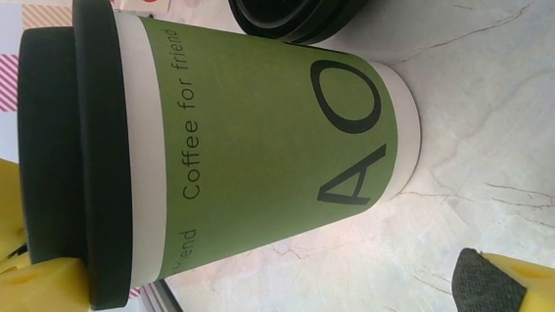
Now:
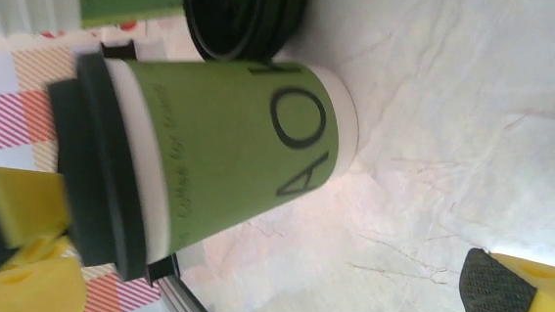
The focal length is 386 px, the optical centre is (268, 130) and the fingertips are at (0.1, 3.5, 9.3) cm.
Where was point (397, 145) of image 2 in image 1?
[504, 166]
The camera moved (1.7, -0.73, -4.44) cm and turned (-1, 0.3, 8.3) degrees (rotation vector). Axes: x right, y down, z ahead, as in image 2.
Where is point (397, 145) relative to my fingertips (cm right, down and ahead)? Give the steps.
Match in image 1: (504, 166)
Lens distortion: small
Without the rotation = (504, 166) rotated by (1, -0.3, -8.3) degrees = (503, 125)
Disparity in x = 503 − 397 = 106 px
Pixels from centre = 503 − 268 = 235 px
Depth = (focal length × move right − pixels from centre × move ahead) / disparity = (386 × 1.7 − 235 × (-4.44)) / 106 = (656.2 − (-1043.4)) / 106 = 1699.6 / 106 = 16.0 cm
Right of the camera = (x − centre x) × depth / focal length = (397 − 268) × 16.0 / 386 = 5.3 cm
Down from the camera = (y − centre y) × depth / focal length = (145 − 130) × 16.0 / 386 = 0.6 cm
Offset = (right, down, depth) − fingertips = (5.3, 0.6, 16.0) − (0.1, 3.5, 9.3) = (5.2, -2.9, 6.7) cm
Between the fingers? no
